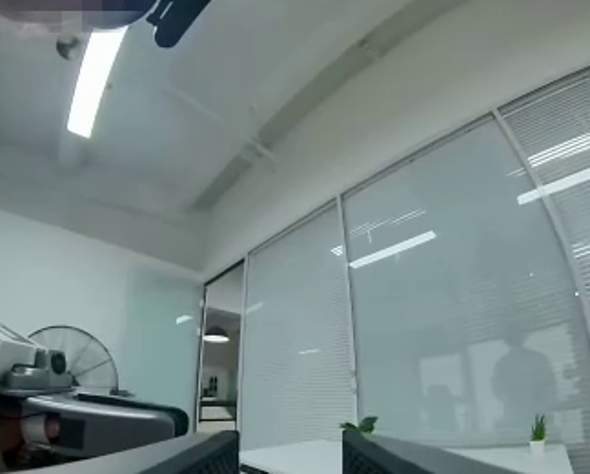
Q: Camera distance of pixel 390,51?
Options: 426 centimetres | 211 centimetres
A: 211 centimetres
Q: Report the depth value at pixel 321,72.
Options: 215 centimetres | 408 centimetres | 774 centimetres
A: 215 centimetres
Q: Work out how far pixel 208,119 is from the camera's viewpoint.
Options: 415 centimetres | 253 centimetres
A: 253 centimetres
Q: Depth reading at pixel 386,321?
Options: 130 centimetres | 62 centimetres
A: 130 centimetres
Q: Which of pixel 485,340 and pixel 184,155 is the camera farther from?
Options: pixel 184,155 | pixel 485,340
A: pixel 184,155
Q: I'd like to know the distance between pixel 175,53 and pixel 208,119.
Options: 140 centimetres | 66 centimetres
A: 66 centimetres
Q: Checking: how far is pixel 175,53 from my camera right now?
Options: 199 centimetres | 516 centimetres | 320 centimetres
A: 199 centimetres
